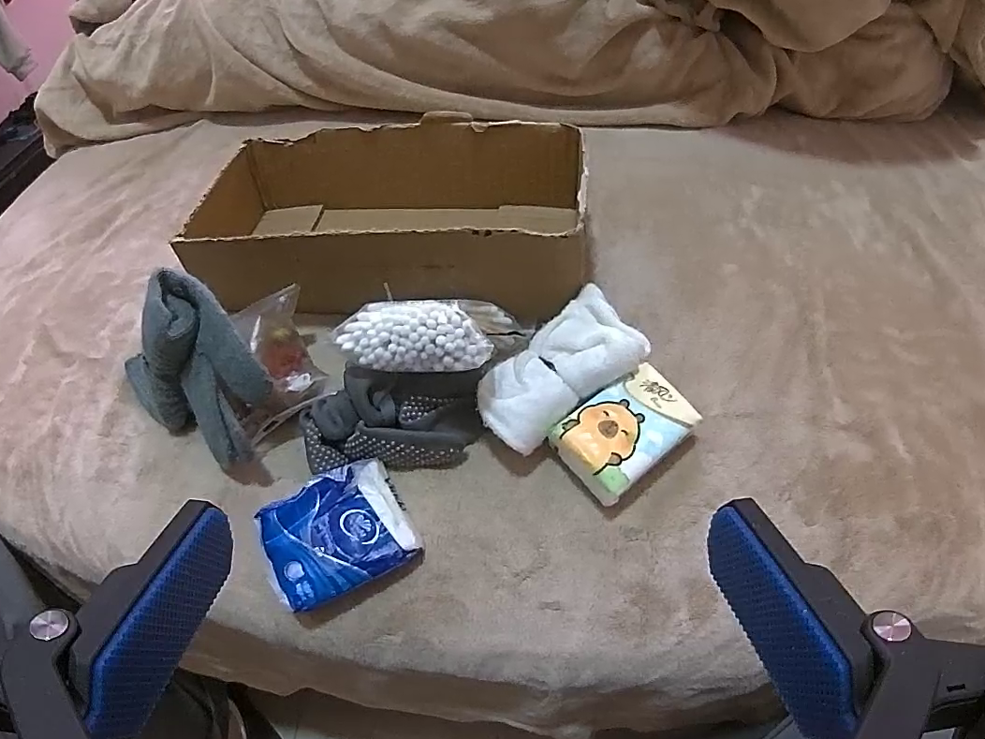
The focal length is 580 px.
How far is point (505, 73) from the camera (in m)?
0.493
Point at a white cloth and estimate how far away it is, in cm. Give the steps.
Position in the image: (584, 348)
Endpoints: (531, 342), (584, 401)
Size in pixels = sqrt((584 - 531)^2 + (401 - 342)^2) = 79 px
True size: about 4.0 cm
Depth = focal length * true size / size in pixels = 580 * 4.0 / 79 = 29.4 cm
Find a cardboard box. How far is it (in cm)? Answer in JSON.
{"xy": [444, 204], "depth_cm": 41.9}
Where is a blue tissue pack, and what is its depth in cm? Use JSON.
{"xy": [340, 534], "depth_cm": 25.8}
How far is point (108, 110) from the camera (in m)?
0.665
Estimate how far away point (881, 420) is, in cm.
26.7
